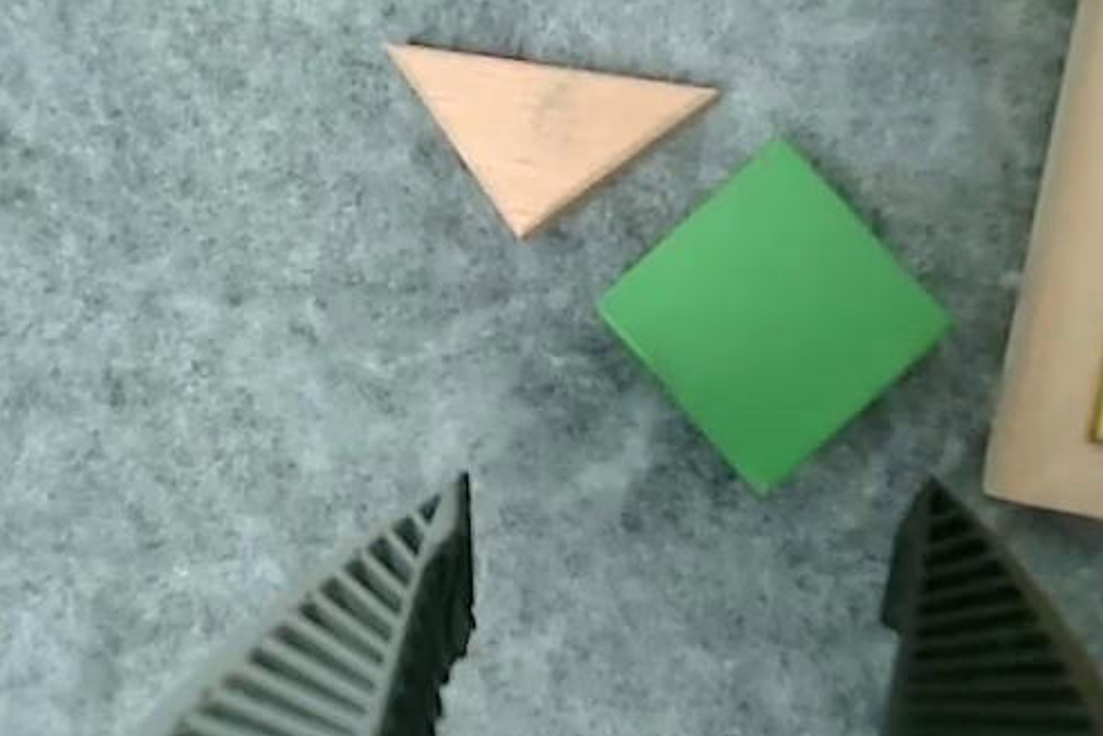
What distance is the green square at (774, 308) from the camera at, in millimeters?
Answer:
Roughly 141 millimeters
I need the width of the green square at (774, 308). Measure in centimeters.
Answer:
Roughly 3.5 centimeters
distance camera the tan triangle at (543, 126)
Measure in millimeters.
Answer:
Roughly 148 millimeters
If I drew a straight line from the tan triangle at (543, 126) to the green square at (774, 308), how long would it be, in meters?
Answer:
Roughly 0.043 meters
